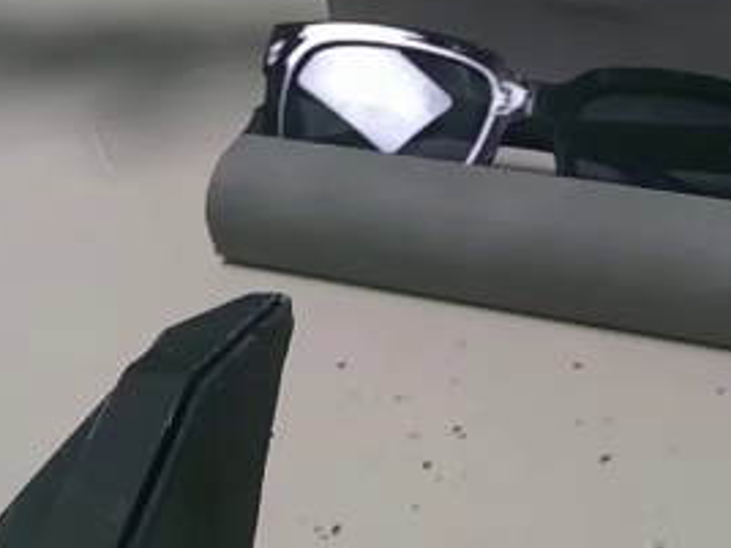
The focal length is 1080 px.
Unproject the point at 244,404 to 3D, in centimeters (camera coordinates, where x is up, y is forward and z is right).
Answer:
(-1.3, 11.0, -1.2)

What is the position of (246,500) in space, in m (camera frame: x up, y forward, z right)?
(-0.023, 0.112, -0.012)

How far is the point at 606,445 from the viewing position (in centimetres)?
21.4

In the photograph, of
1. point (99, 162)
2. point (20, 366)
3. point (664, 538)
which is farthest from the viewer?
point (99, 162)

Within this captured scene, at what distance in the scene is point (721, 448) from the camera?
212 millimetres

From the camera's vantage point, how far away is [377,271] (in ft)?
0.836

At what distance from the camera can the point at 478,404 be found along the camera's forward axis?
0.740 ft

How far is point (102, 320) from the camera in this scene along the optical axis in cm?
25.4

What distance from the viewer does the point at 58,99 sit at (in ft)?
1.109

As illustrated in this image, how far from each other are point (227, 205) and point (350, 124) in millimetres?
37

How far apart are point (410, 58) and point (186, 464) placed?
19.1 centimetres

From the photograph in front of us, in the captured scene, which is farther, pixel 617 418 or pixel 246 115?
pixel 246 115

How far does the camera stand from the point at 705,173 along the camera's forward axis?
9.93 inches

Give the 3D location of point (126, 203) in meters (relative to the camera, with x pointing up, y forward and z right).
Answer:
(0.019, 0.292, -0.063)

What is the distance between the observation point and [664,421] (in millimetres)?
219

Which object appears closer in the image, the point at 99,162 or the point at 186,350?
the point at 186,350

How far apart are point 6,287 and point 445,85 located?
11.7cm

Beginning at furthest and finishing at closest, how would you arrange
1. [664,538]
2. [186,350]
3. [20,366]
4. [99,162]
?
[99,162]
[20,366]
[664,538]
[186,350]

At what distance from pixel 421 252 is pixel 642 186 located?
0.182 feet

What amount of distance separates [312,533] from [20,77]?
0.690 feet

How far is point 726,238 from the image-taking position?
0.224m

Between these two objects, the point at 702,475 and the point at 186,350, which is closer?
the point at 186,350

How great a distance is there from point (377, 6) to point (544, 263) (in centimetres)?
10.3
